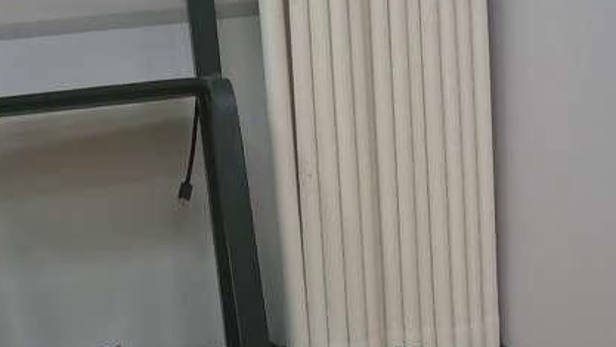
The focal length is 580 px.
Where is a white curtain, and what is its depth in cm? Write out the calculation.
Position in the image: (386, 118)
Opposite edges: (270, 134), (490, 124)
Apparent size = sqrt((490 - 270)**2 + (134 - 124)**2) = 220 px
Real size ~ 37.0 cm
Distance = focal length * real size / apparent size = 580 * 37.0 / 220 = 97.5 cm
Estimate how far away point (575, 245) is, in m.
0.856
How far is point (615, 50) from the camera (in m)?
0.735
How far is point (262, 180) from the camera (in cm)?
106.1
